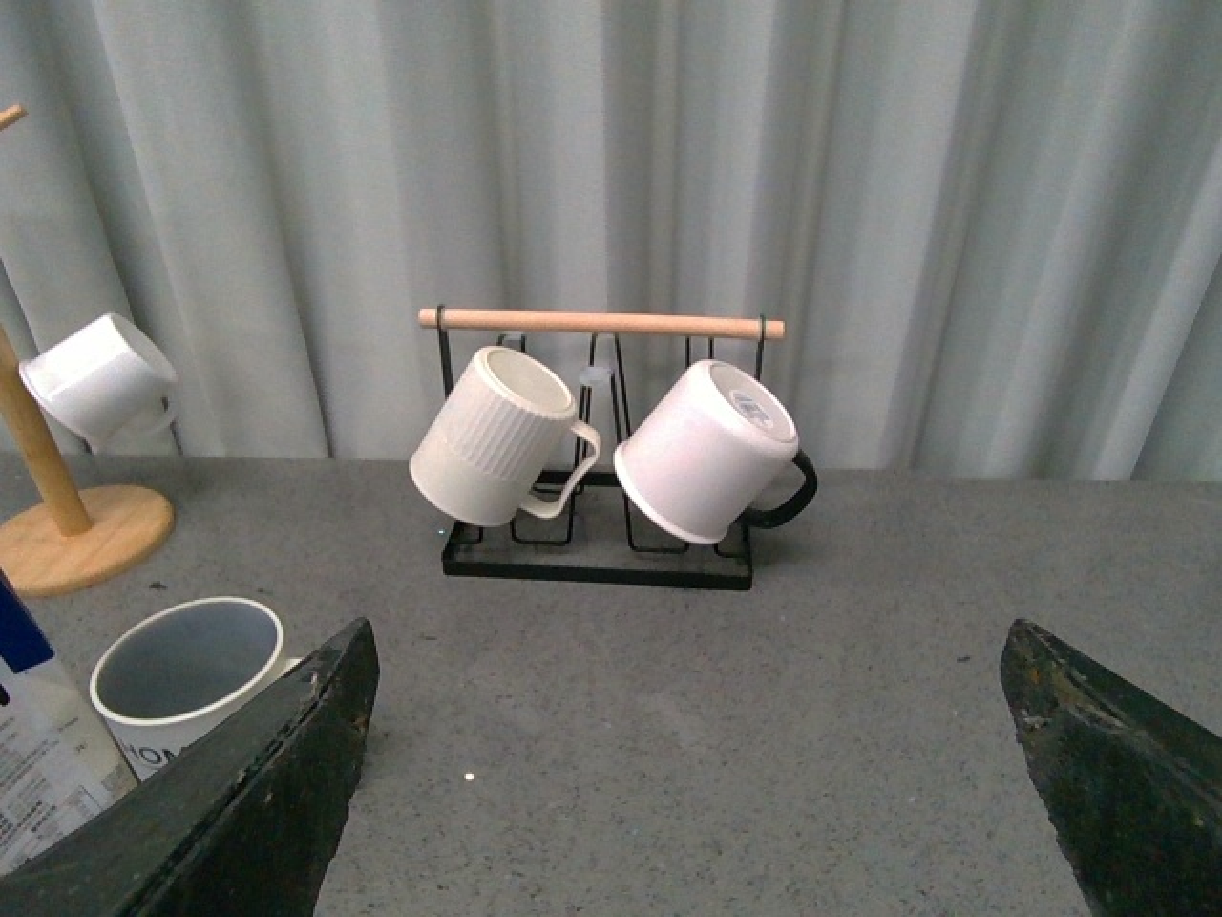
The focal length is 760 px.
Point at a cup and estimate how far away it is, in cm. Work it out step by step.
Position in the image: (506, 415)
Edge pixels: (464, 520), (555, 374)
Span in the image = √((555 - 464)² + (520 - 374)²) = 172 px
True span ≈ 11.4 cm
Depth = focal length · true span / span in the image = 760 · 11.4 / 172 = 50.4 cm
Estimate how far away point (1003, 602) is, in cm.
53.1
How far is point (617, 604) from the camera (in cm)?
52.8
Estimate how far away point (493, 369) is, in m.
0.481
